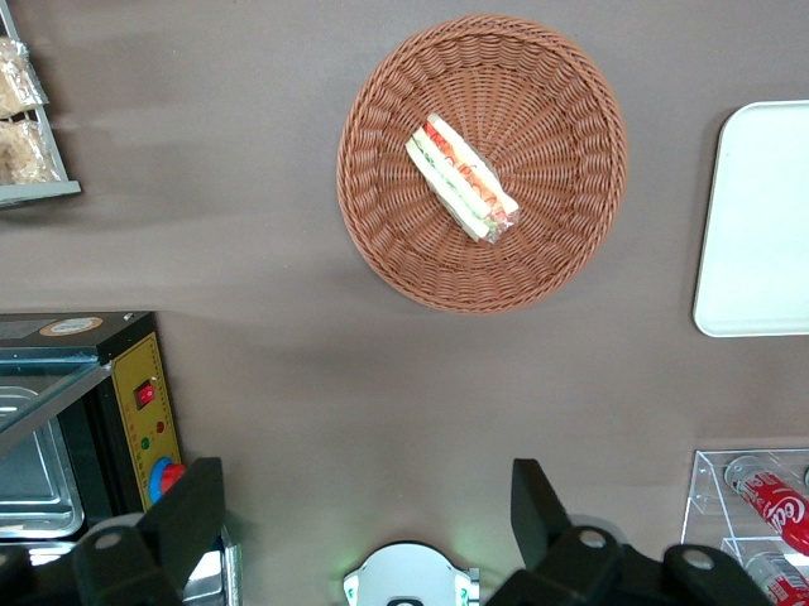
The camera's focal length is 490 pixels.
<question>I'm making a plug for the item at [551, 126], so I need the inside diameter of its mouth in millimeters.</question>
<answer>275</answer>
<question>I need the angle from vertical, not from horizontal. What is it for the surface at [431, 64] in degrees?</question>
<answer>30</answer>
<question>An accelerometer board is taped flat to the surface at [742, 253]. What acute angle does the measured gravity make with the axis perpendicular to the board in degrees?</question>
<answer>0</answer>
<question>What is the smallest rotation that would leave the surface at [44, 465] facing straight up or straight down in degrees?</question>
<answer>10</answer>
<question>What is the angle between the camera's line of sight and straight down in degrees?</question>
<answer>18</answer>
